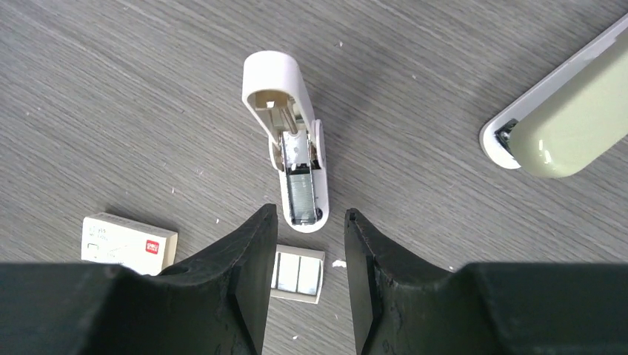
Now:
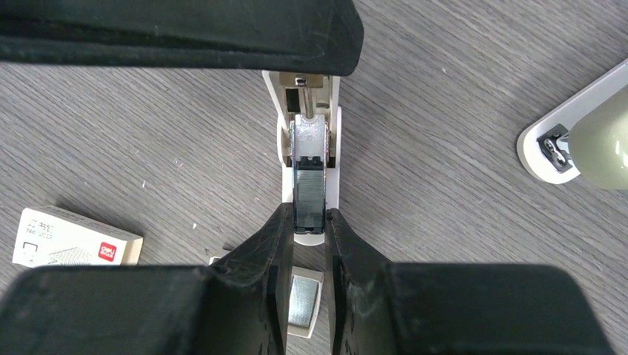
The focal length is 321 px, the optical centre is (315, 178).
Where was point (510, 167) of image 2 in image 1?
[475, 156]
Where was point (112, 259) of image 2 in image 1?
[156, 252]
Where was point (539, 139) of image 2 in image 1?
[497, 132]
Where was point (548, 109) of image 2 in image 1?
[505, 104]
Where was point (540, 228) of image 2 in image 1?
[503, 205]
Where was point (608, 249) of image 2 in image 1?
[560, 218]
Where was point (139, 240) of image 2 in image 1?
[175, 236]
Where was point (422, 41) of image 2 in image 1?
[394, 53]
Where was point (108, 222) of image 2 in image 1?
[148, 222]
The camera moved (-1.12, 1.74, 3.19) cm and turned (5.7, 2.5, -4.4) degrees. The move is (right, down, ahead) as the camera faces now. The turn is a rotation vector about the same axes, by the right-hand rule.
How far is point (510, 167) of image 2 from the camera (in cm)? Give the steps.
Match in image 1: (475, 156)
Lens distortion: small
Without the rotation = (475, 156) rotated by (-5.7, -2.5, 4.4) degrees = (458, 200)
Shift in x = 458 - 510 = -52 px
Pixels from centre = 458 - 315 = 143 px
Depth = (focal length × move right - pixels from centre × move ahead) / shift = (321 × (-1.12) - 143 × 3.19) / (-52) = (-359.52 - 456.17) / (-52) = -815.69 / (-52) = 15.7 cm
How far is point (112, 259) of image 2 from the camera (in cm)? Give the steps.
Match in image 1: (156, 252)
Lens distortion: small
Without the rotation = (156, 252) rotated by (-5.7, -2.5, 4.4) degrees = (127, 275)
Shift in y = 275 - 259 = 16 px
Pixels from centre = 275 - 178 = 97 px
Depth = (focal length × move down - pixels from centre × move ahead) / shift = (321 × 1.74 - 97 × 3.19) / 16 = (558.54 - 309.43) / 16 = 249.11 / 16 = 15.6 cm
